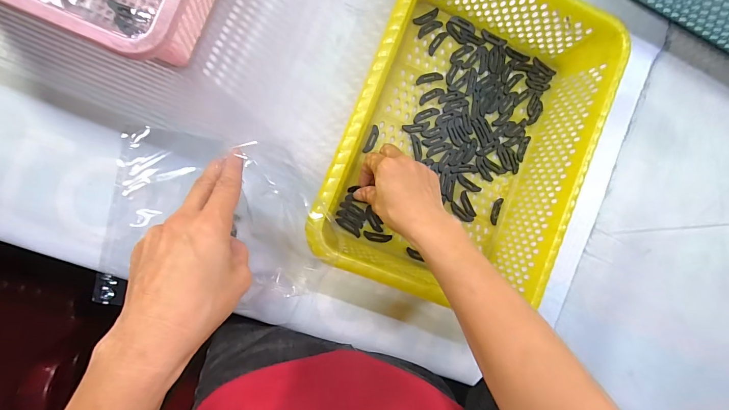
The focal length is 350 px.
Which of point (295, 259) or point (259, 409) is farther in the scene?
point (295, 259)

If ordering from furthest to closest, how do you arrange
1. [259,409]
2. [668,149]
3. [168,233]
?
[668,149] → [259,409] → [168,233]

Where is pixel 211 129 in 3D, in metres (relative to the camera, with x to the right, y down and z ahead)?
(-0.175, -0.087, 0.401)

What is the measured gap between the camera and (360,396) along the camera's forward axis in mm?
305

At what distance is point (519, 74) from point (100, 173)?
515 millimetres

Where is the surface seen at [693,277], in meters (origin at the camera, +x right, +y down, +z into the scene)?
(0.479, 0.106, 0.510)

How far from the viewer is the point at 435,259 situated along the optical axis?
0.305 m

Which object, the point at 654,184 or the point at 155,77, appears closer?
the point at 155,77

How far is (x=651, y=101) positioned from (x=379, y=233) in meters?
0.424

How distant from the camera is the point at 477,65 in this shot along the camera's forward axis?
0.446 meters

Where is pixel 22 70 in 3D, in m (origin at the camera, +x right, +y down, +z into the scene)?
(-0.370, -0.145, 0.379)

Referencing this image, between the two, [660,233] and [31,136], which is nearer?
[31,136]

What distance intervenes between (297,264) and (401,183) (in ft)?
0.538

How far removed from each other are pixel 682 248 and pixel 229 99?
2.122ft

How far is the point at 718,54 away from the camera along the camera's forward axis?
0.498 meters

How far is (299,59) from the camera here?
16.31 inches

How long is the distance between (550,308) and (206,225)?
0.455m

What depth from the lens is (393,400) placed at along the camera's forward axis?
31.5 centimetres

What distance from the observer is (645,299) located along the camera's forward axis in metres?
0.500

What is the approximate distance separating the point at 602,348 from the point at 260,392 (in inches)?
18.08

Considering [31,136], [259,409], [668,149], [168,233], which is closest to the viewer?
[168,233]

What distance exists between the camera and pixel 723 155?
509mm

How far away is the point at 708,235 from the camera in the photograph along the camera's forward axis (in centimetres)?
50.7
